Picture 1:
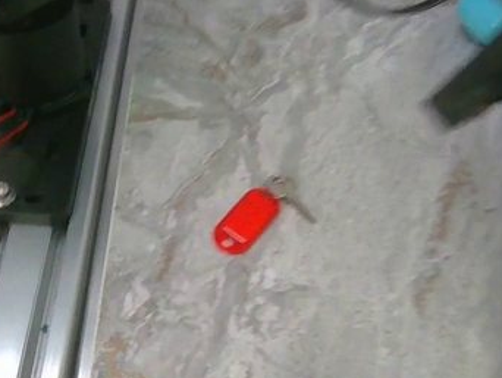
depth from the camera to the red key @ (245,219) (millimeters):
319
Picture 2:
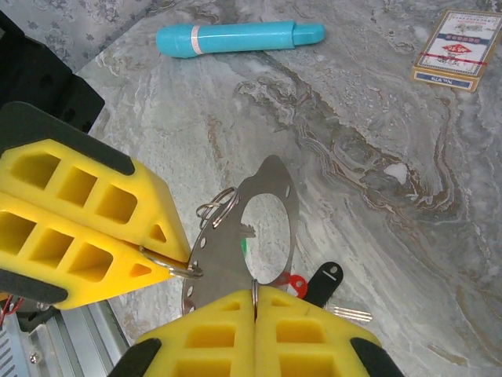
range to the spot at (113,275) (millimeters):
96
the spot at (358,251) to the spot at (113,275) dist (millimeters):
214
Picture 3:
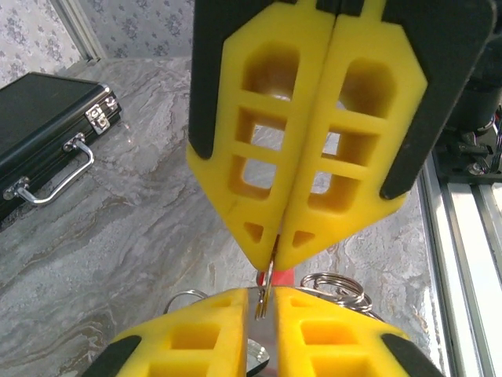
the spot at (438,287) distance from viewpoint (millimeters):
259
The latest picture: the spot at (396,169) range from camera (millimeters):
66
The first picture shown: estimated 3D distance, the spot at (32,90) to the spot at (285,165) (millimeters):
151
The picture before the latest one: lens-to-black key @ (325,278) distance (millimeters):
256
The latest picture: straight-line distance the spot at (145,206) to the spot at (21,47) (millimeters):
535
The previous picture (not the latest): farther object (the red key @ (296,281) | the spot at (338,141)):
spot at (338,141)
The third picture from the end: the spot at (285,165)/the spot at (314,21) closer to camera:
spot at (285,165)
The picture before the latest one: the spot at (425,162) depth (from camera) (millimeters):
277
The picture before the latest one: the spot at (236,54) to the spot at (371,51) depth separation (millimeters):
72
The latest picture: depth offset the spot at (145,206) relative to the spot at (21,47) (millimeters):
-257
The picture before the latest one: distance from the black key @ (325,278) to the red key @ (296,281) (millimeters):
25
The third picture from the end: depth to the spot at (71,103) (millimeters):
345
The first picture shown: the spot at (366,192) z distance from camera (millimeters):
348
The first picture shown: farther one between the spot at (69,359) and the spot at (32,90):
spot at (32,90)
